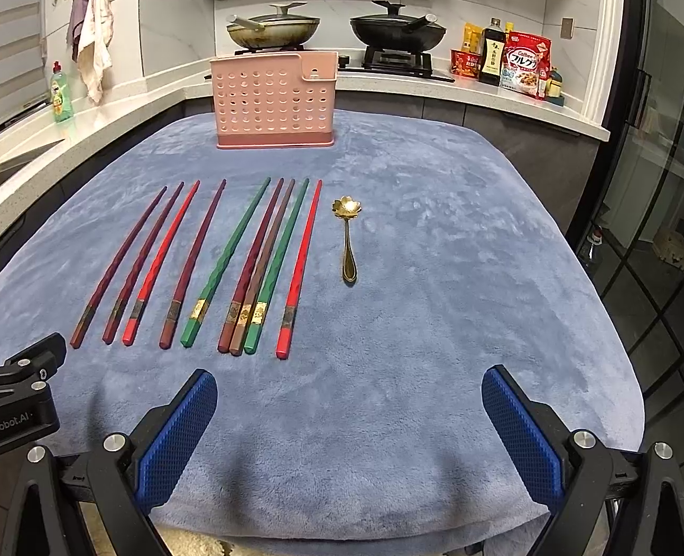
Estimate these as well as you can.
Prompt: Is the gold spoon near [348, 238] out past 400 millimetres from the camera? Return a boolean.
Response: false

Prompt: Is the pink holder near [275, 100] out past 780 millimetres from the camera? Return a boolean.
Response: false

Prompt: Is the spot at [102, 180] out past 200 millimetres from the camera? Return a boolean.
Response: true

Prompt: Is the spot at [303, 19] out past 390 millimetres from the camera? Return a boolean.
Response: true

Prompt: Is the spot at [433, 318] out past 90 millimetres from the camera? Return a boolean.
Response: true

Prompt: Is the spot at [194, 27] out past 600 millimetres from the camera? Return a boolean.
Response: true

